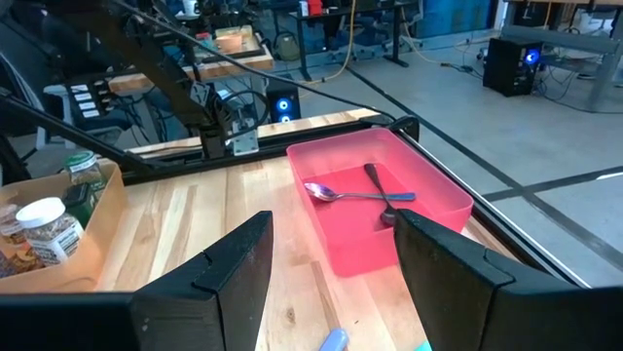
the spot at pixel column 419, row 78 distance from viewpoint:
3865 millimeters.
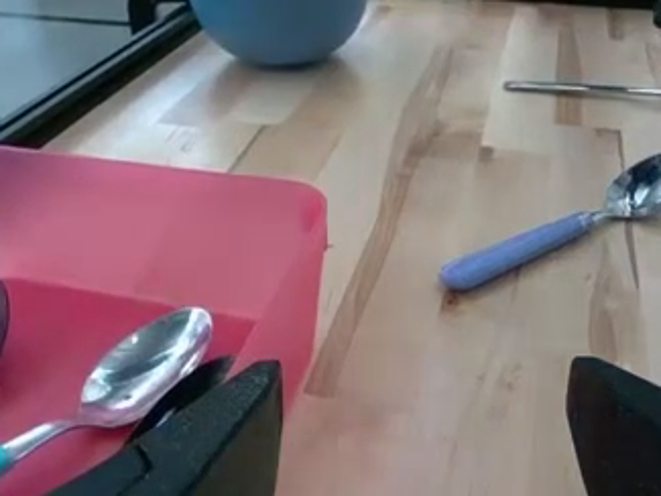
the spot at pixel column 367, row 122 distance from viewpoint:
449 millimeters.
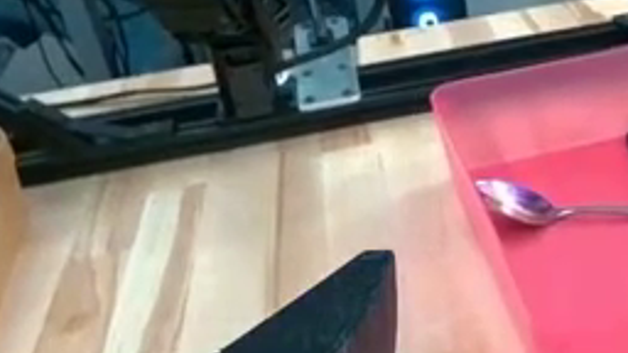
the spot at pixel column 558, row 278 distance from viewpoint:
460 millimeters.
